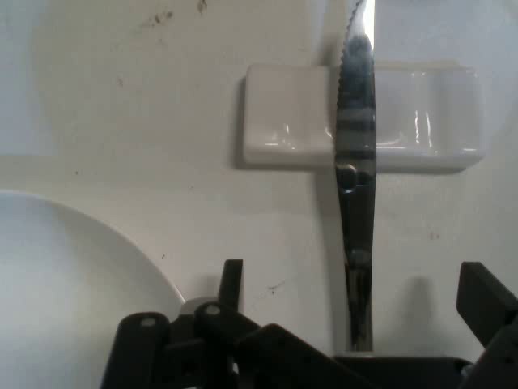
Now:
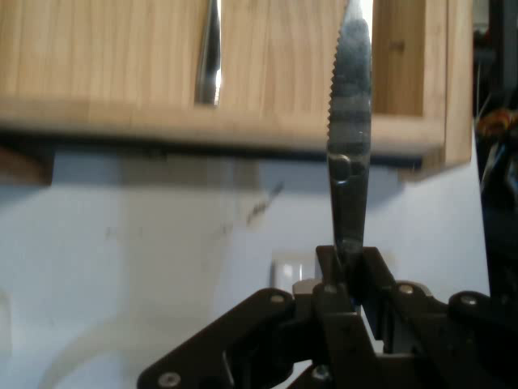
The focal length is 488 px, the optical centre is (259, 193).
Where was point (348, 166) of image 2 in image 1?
moved
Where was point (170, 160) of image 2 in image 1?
out of view
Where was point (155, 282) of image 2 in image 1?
[33, 105]
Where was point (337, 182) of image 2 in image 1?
moved
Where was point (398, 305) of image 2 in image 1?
on the gripper
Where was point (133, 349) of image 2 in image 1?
out of view
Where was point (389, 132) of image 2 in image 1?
out of view
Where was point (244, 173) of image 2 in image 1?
out of view
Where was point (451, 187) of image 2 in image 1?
out of view
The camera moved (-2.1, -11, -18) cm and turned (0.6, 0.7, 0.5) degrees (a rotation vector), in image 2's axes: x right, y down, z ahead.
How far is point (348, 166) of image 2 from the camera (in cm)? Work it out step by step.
In image 1: it moved, so can't triangulate
Depth ~ 16.6 cm
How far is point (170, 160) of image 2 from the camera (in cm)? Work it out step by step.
In image 1: out of view, so can't triangulate
Depth ~ 42.2 cm
